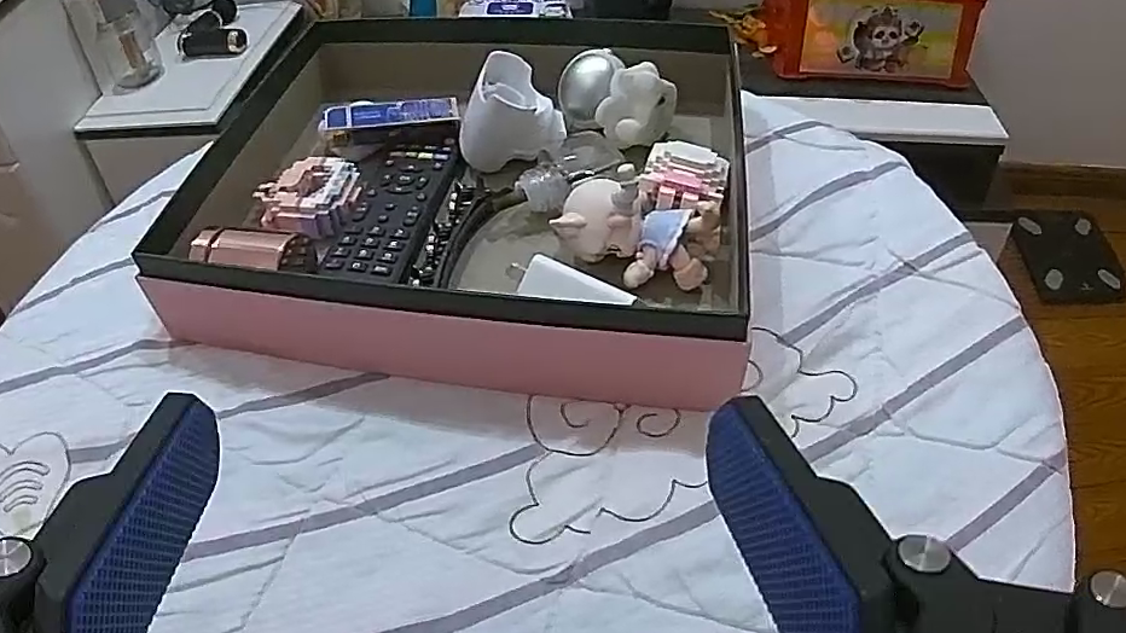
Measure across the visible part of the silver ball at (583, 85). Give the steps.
Physical size ≈ 5.0 cm
Edges: (565, 123), (602, 49)
Size in the image = √((602 − 565)² + (123 − 49)²) = 83 px
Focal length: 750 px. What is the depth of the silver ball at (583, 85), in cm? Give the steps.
Distance = focal length × physical size / size in the image = 750 × 5.0 / 83 = 45.2 cm
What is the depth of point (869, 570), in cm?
6.9
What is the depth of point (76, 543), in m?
0.075
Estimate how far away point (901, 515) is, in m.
0.236
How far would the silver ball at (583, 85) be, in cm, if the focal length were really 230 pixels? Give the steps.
Distance = focal length × physical size / size in the image = 230 × 5.0 / 83 = 13.9 cm
